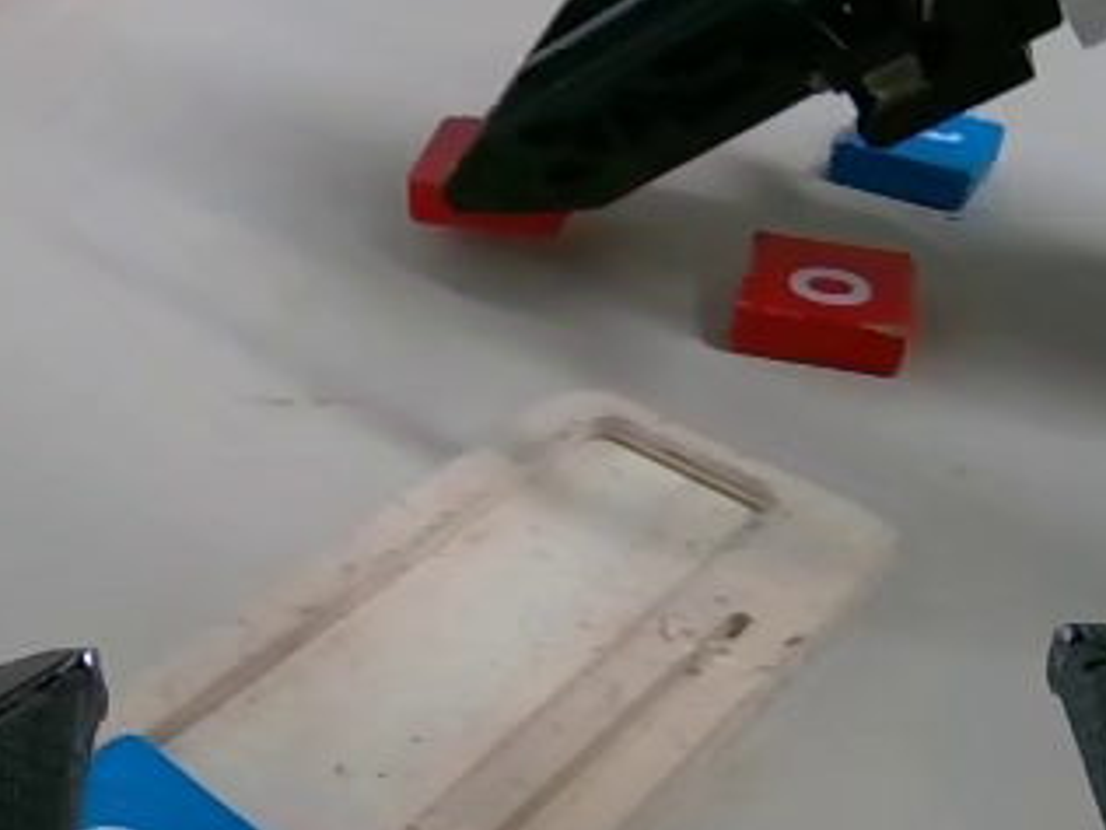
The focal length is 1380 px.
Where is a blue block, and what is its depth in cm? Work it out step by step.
Pixel: (939, 169)
Endpoints: (831, 162), (992, 162)
Span in the image = 992 - 831 = 161 px
Physical span ≈ 3.2 cm
Depth = focal length · physical span / span in the image = 1380 · 3.2 / 161 = 27.4 cm
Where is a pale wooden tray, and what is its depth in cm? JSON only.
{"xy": [474, 688], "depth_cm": 18.0}
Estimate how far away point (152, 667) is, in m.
0.182
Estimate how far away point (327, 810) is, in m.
0.164
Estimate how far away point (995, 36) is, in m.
0.214
